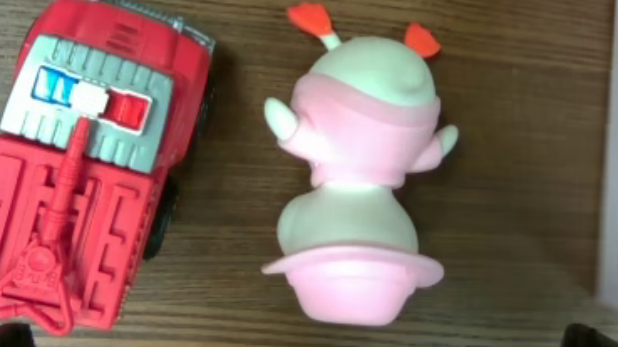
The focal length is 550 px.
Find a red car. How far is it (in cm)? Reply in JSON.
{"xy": [103, 121], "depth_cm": 14.2}
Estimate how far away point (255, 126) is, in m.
0.222
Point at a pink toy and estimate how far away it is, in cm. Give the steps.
Location: (355, 124)
Endpoints: (339, 323), (370, 38)
Span in the image = √((370 − 339)² + (323 − 38)²) = 287 px
Real span ≈ 10.0 cm
Distance = focal length × real span / span in the image = 550 × 10.0 / 287 = 19.2 cm
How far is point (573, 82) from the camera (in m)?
0.250
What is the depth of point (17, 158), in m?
0.142
